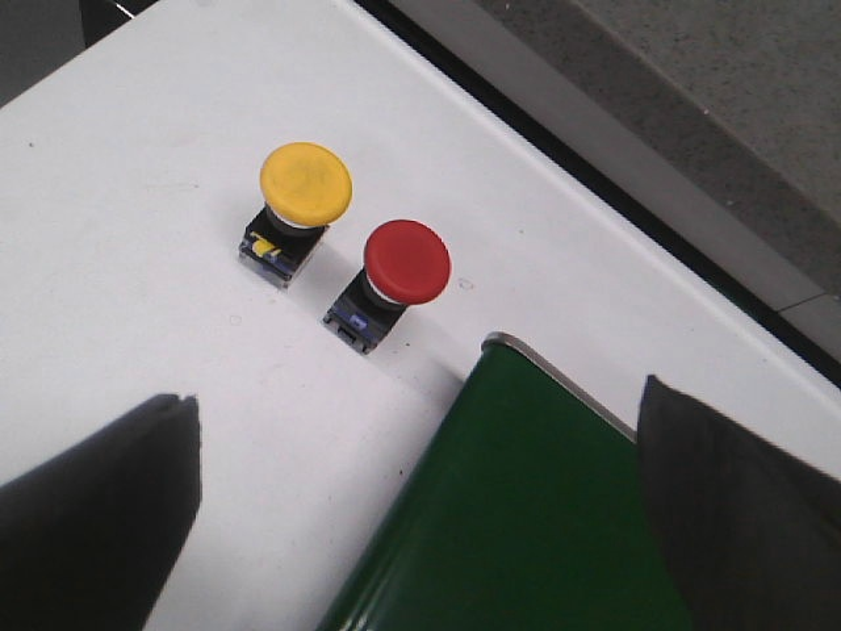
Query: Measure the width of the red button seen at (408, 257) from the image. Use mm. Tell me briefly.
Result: The red button seen at (408, 257): about 37 mm.
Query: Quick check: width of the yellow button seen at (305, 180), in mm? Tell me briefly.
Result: Close to 38 mm.
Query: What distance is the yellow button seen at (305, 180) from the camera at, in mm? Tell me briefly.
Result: Roughly 267 mm from the viewpoint.
